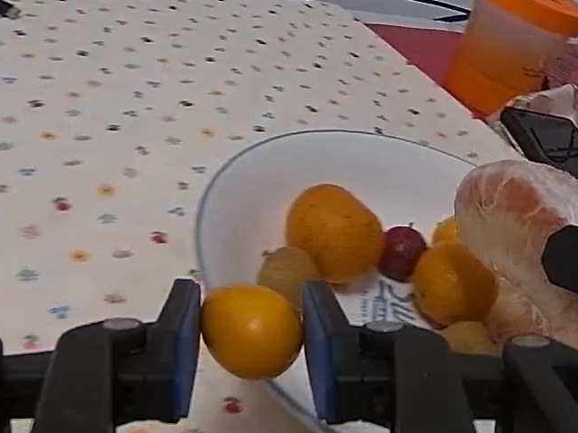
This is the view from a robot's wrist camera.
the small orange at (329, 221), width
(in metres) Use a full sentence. The real-world width of the small orange at (329, 221) is close to 0.03 metres.
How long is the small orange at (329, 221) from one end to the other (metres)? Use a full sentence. At full length, the small orange at (329, 221) measures close to 0.04 metres.
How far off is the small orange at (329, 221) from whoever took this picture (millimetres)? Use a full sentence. Seen from the camera, the small orange at (329, 221) lies at a depth of 265 millimetres.
